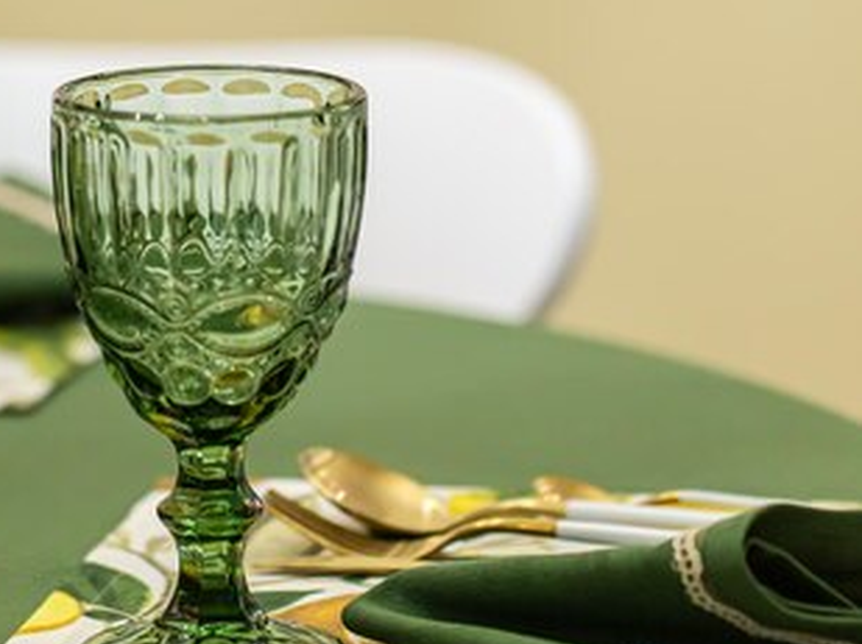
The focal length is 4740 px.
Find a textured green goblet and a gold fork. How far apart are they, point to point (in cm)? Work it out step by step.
Textured green goblet: at (207, 324), depth ≈ 121.8 cm
Gold fork: at (403, 545), depth ≈ 132.2 cm
Difference across the image ≈ 8.6 cm
Depth difference = 132.2 − 121.8 = 10.4 cm
Total distance = √(difference across the image² + depth difference²) = √(8.6² + 10.4²) = 13.5 cm
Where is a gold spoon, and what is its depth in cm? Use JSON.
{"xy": [431, 511], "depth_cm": 134.6}
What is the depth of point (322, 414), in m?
1.513
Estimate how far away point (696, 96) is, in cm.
278.1
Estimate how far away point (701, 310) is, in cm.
280.7
